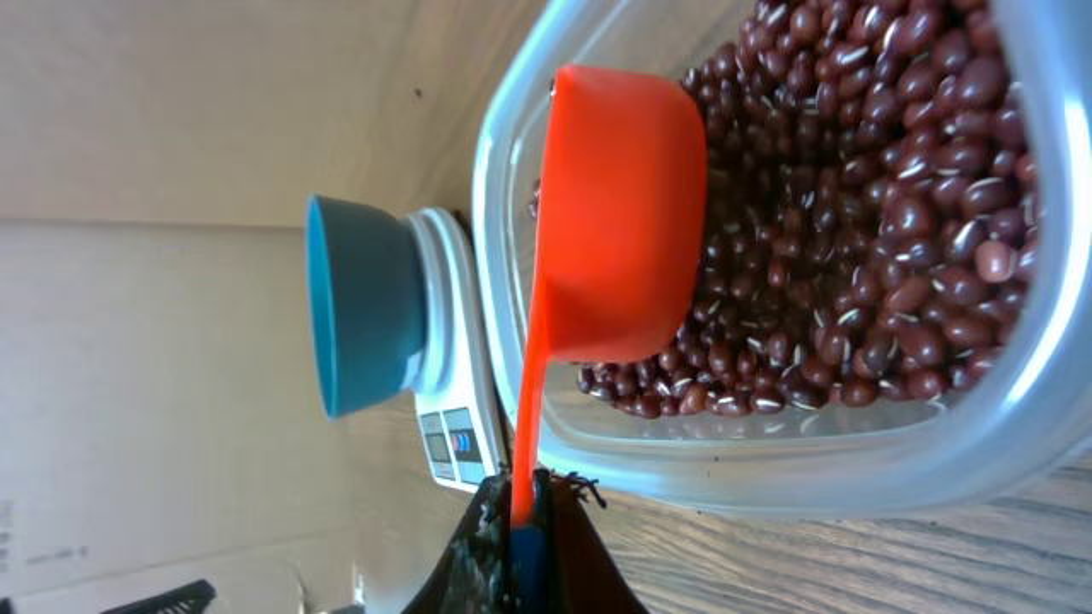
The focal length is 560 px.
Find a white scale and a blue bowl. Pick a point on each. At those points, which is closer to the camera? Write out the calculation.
White scale: pixel (453, 382), depth ≈ 39.5 cm
Blue bowl: pixel (365, 282), depth ≈ 34.9 cm
Comparison: 34.9 < 39.5
Closer: blue bowl
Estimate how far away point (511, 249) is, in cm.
18.8
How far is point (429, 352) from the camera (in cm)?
38.5
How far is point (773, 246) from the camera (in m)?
0.124
